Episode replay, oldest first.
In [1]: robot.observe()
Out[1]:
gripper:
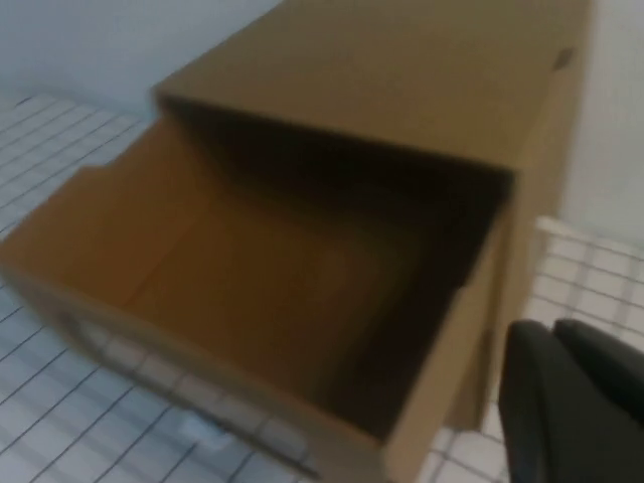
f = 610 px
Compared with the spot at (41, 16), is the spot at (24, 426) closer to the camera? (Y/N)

Y

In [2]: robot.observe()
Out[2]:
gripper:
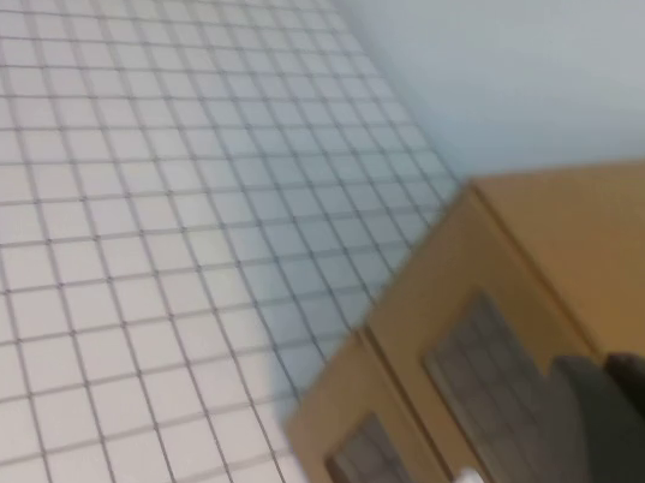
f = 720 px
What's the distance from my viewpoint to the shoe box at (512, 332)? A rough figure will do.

The shoe box at (512, 332) sits 36 centimeters from the camera.

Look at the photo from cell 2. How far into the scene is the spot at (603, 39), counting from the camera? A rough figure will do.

The image puts the spot at (603, 39) at a depth of 70 centimeters.

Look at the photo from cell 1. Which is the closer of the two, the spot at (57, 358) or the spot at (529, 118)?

Depth-wise, of the spot at (57, 358) and the spot at (529, 118), the nearer is the spot at (529, 118).

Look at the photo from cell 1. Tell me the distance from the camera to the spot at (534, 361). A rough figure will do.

The range from the camera to the spot at (534, 361) is 9 centimeters.

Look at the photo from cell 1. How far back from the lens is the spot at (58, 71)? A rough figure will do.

The distance from the camera to the spot at (58, 71) is 105 centimeters.

